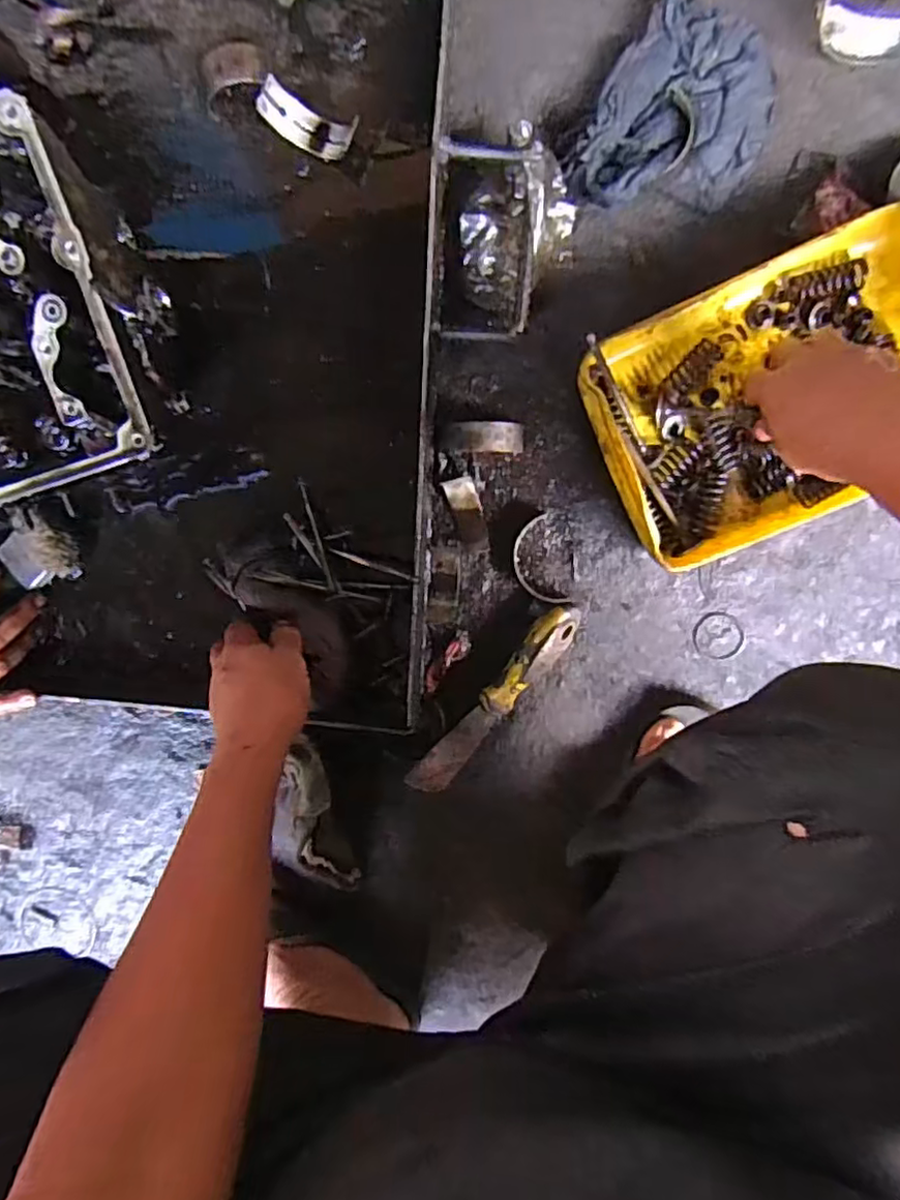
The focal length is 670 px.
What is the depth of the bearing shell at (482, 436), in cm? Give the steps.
Endpoints: (442, 437), (523, 438)
Physical size ~ 6.4 cm
Size in pixels = sqrt((523 - 442)**2 + (438 - 437)**2) = 81 px
Depth = focal length * physical size / size in pixels = 670 * 6.4 / 81 = 52.9 cm
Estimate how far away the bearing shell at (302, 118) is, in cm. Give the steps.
Endpoints: (256, 96), (351, 145)
Physical size ~ 8.0 cm
Size in pixels = sqrt((351 - 256)**2 + (145 - 96)**2) = 107 px
Depth = focal length * physical size / size in pixels = 670 * 8.0 / 107 = 50.1 cm
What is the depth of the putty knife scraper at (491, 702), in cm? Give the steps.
Endpoints: (575, 607), (420, 791)
Physical size ~ 20.1 cm
Size in pixels = sqrt((575 - 420)**2 + (791 - 607)**2) = 241 px
Depth = focal length * physical size / size in pixels = 670 * 20.1 / 241 = 55.9 cm
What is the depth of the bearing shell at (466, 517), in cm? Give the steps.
Endpoints: (456, 478), (481, 549)
Physical size ~ 6.2 cm
Size in pixels = sqrt((481 - 456)**2 + (549 - 478)**2) = 75 px
Depth = focal length * physical size / size in pixels = 670 * 6.2 / 75 = 55.4 cm
